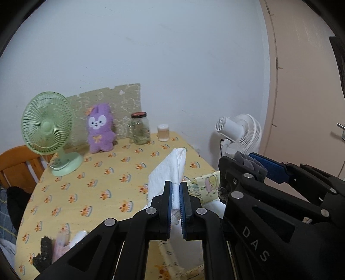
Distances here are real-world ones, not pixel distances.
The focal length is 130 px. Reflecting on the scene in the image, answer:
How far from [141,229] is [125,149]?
540 mm

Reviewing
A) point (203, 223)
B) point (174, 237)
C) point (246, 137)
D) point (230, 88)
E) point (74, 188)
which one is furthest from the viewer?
point (230, 88)

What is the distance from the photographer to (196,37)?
529 mm

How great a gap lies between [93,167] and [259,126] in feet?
2.760

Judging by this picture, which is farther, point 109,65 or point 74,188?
point 109,65

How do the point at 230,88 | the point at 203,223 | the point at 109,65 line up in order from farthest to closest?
the point at 230,88
the point at 109,65
the point at 203,223

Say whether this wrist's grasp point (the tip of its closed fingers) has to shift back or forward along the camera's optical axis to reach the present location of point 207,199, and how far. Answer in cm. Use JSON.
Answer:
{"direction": "forward", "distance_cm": 14.2}

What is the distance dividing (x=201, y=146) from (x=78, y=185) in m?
0.747

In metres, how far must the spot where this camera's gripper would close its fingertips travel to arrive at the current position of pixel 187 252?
0.164

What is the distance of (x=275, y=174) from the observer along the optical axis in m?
0.098

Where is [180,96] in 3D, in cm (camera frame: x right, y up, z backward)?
(3.4, 29.0, -67.4)

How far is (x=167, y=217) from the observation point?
0.249 ft

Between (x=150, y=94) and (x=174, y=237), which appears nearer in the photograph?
(x=174, y=237)

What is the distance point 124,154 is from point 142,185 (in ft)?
0.701

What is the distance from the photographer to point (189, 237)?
66 mm

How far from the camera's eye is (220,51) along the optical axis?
2.001 feet

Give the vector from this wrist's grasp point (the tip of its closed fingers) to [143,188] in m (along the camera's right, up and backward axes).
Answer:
(-0.083, -0.072, -0.222)

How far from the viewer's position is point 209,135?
34.00 inches

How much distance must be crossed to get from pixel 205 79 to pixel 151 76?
312 millimetres

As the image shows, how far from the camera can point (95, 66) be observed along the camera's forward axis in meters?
0.448

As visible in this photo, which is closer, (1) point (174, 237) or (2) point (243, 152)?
(1) point (174, 237)

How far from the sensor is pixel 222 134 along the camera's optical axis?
696mm

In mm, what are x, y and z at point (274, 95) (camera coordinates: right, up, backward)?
(827, 452, -794)

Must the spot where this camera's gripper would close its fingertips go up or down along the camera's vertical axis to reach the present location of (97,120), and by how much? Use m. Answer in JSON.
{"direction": "up", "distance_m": 0.166}

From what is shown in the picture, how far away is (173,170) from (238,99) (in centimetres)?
90.7

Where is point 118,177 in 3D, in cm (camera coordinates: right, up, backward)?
(-17.8, -8.5, -39.5)

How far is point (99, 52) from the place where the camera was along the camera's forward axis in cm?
41.7
